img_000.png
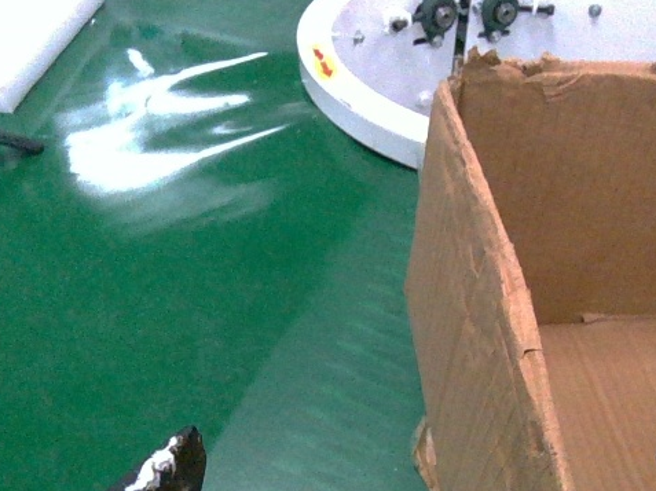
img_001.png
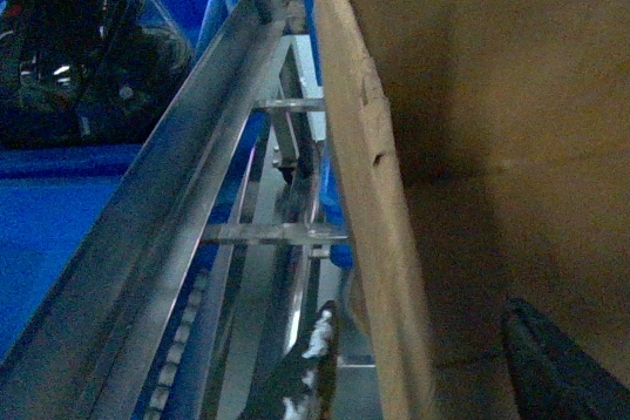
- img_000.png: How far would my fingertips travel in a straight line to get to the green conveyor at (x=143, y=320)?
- 372 mm
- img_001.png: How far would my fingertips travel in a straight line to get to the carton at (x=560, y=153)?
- 321 mm
